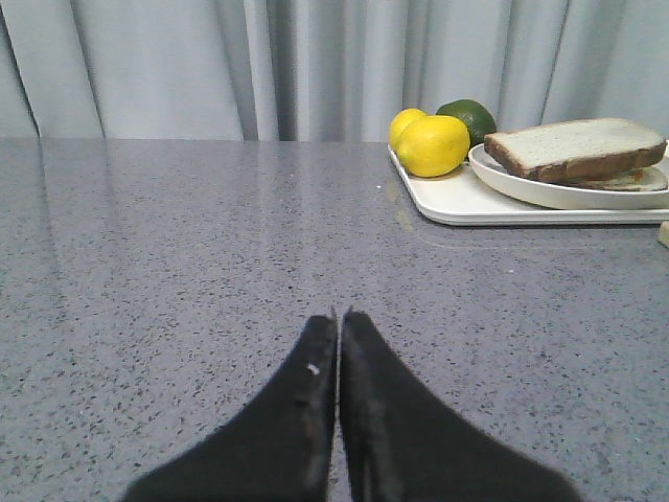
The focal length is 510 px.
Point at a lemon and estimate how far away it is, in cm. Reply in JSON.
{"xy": [433, 145], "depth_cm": 50.9}
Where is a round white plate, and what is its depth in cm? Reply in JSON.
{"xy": [535, 192], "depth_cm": 43.1}
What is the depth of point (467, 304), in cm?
30.3
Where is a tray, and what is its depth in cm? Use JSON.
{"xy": [456, 198], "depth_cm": 48.0}
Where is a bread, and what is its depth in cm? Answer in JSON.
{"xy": [596, 146], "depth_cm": 45.7}
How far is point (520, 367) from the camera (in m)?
0.249
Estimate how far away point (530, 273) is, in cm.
34.1
